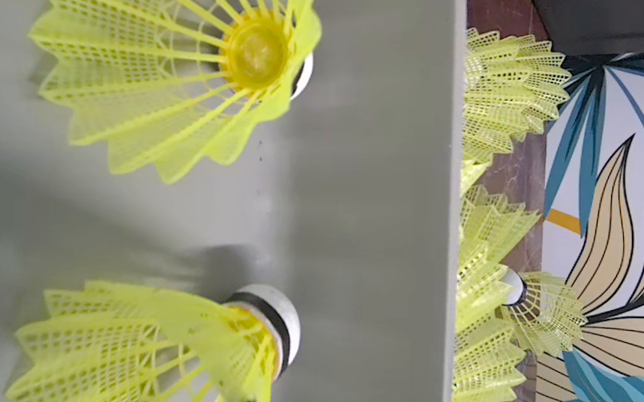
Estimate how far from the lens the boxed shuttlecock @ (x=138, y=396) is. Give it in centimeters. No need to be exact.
Close to 13 centimetres.
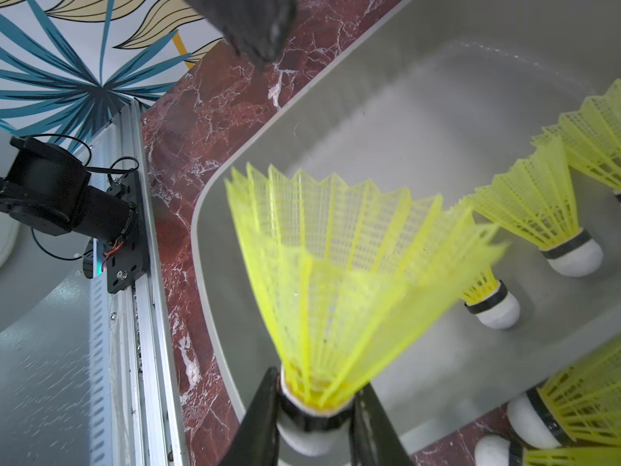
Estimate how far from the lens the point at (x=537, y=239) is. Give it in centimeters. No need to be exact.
Close to 17 centimetres.
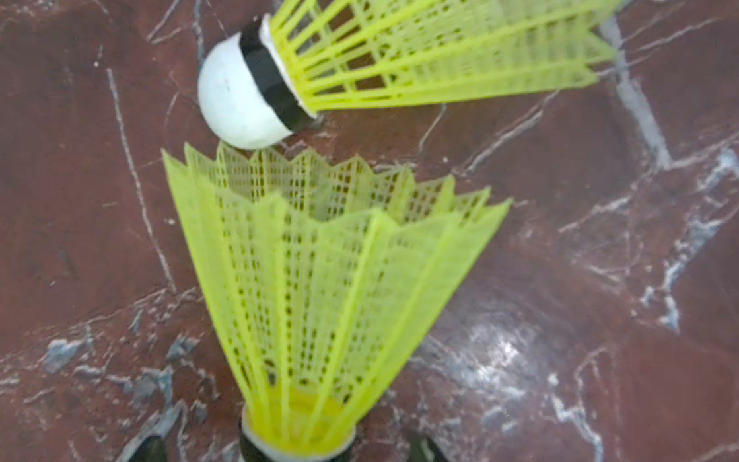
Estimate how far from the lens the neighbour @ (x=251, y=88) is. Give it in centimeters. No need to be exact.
Close to 9 centimetres.
